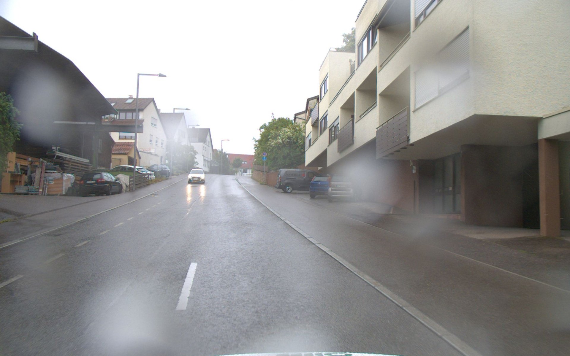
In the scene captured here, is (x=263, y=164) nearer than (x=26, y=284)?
No

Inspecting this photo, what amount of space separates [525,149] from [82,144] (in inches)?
1455

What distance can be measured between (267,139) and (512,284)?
159 feet

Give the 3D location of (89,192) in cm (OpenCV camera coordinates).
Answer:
(-1199, 97, 2875)

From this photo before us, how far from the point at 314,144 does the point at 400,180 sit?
18147mm

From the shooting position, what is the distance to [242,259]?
8.91 metres

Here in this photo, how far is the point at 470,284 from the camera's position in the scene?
6.82 m

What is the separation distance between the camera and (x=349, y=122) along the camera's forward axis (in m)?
29.2

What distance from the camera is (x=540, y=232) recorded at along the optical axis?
489 inches

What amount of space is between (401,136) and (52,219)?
1213 cm

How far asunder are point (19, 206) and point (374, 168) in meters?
18.5

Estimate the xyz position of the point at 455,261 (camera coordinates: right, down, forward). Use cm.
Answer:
(302, 150, 873)

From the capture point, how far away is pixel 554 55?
39.3 ft

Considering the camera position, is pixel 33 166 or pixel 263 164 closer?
pixel 33 166

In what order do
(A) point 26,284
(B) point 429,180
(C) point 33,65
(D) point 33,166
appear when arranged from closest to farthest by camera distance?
(A) point 26,284
(B) point 429,180
(C) point 33,65
(D) point 33,166

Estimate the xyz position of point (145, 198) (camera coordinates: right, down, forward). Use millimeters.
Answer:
(-8647, 1337, 28859)

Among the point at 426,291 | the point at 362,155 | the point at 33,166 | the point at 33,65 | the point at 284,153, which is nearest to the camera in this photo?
the point at 426,291

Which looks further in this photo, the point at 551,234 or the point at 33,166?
the point at 33,166

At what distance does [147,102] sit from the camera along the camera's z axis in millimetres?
74159

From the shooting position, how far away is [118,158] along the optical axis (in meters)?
52.6

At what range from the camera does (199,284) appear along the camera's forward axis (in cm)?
693

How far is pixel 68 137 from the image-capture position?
4679 cm

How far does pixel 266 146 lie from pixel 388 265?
147 ft
